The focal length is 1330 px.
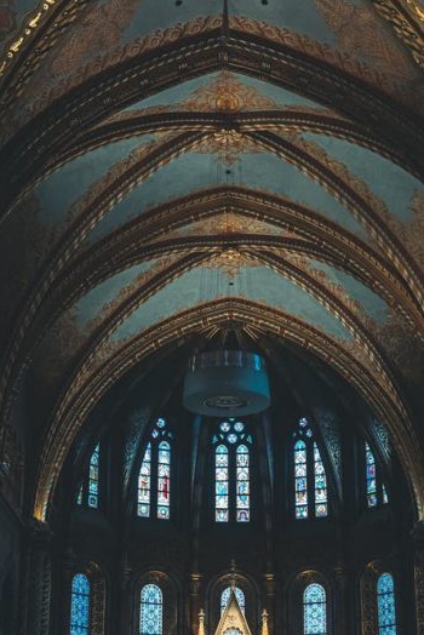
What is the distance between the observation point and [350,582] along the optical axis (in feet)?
111

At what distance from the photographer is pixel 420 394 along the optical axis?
29.7 meters

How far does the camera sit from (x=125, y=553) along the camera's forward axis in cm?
3450

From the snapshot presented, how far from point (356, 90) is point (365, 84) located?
0.53 feet

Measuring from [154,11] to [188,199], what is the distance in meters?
6.43

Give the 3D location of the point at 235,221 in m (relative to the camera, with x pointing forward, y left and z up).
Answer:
(27.75, -0.50, 2.02)

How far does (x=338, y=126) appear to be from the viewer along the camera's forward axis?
21.9 m

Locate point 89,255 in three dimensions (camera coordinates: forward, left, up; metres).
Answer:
(26.19, 2.42, 1.23)

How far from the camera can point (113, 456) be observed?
35.2 metres

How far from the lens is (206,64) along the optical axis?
21248 millimetres

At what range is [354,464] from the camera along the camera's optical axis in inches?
1376

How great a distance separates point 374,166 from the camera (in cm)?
2358

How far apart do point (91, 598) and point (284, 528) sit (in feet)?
17.7

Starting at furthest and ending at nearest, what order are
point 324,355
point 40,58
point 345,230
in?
point 324,355
point 345,230
point 40,58

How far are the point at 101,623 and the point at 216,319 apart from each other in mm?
8342

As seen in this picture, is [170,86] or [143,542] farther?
[143,542]

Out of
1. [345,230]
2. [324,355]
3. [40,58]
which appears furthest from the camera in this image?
[324,355]

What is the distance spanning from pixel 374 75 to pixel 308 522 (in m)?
17.2

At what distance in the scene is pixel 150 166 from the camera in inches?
947

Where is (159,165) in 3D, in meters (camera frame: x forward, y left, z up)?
(24.14, 0.96, 2.77)

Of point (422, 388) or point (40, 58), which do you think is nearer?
point (40, 58)

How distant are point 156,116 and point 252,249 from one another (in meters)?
6.25

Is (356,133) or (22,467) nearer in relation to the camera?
(356,133)
